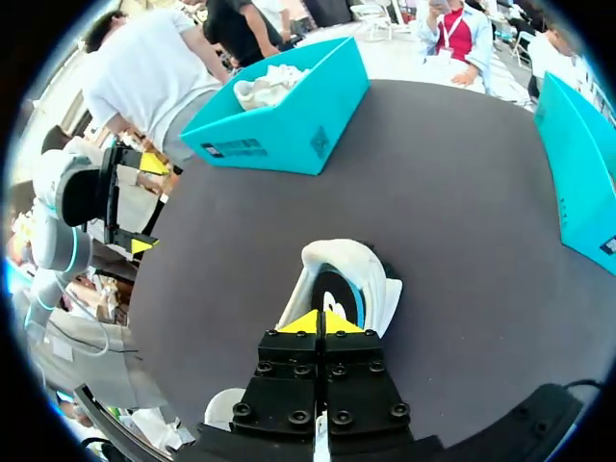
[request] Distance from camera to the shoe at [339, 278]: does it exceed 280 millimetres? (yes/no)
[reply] No
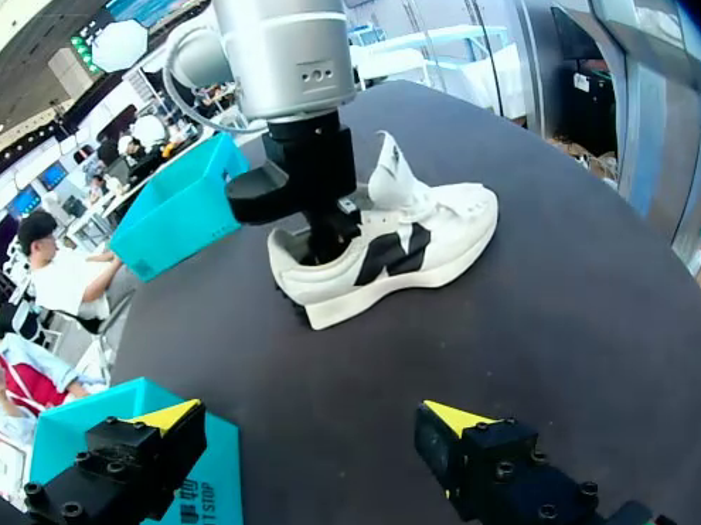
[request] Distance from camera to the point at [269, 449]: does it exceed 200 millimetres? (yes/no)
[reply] Yes
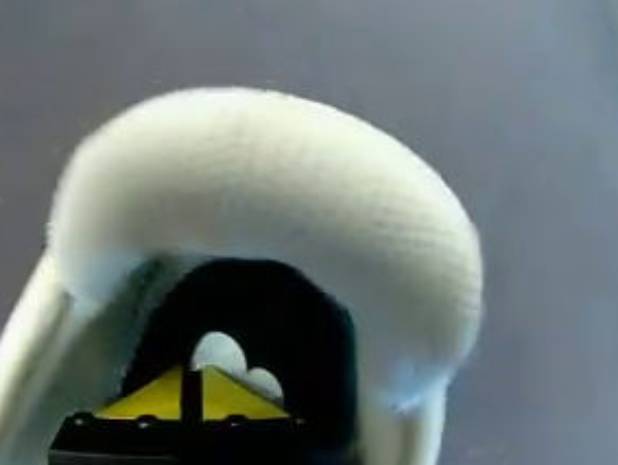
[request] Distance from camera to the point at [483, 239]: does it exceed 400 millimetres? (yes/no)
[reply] No
